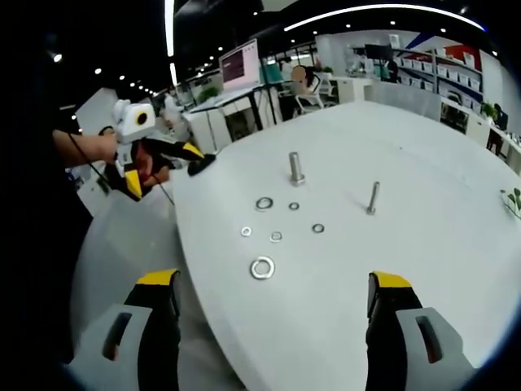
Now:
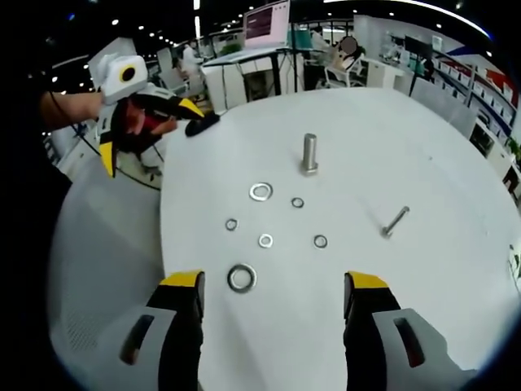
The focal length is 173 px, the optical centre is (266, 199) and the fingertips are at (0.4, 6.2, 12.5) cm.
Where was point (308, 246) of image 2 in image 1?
[309, 233]
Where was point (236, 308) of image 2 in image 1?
[262, 292]
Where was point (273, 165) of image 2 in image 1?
[268, 183]
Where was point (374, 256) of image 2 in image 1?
[364, 229]
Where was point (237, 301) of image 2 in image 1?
[261, 287]
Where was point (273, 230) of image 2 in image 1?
[280, 228]
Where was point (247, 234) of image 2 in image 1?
[259, 236]
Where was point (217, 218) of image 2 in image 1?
[232, 230]
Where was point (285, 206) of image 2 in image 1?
[285, 210]
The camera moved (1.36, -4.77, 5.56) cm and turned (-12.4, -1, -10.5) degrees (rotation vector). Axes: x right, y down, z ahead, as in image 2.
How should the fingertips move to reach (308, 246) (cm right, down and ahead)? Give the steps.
In image 1: (309, 233)
Lens distortion: small
Without the rotation = (309, 233) rotated by (12.4, 1, 10.5) degrees = (308, 203)
Shift in y = 203 - 246 = -43 px
Pixels from centre = 203 - 199 = 4 px
Depth = (focal length × move down - pixels from centre × move ahead) / shift = (173 × (-4.77) - 4 × 5.56) / (-43) = (-825.21 - 22.24) / (-43) = -847.45 / (-43) = 19.7 cm
Right of the camera ≈ 4.9 cm
Down from the camera ≈ 5.6 cm
Offset = (right, down, depth) - fingertips = (4.9, 5.6, 19.7) - (0.4, 6.2, 12.5) = (4.5, -0.6, 7.2) cm
Would the fingertips close on that exact spot? no
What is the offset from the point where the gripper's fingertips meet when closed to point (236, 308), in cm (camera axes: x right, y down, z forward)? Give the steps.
In image 1: (262, 292)
Lens distortion: too large to triangulate
Depth ≈ 15.9 cm
Right of the camera ≈ -3.3 cm
Down from the camera ≈ 11.8 cm
Offset = (right, down, depth) - fingertips = (-3.3, 11.8, 15.9) - (0.4, 6.2, 12.5) = (-3.7, 5.6, 3.4) cm
Would the fingertips close on that exact spot? no
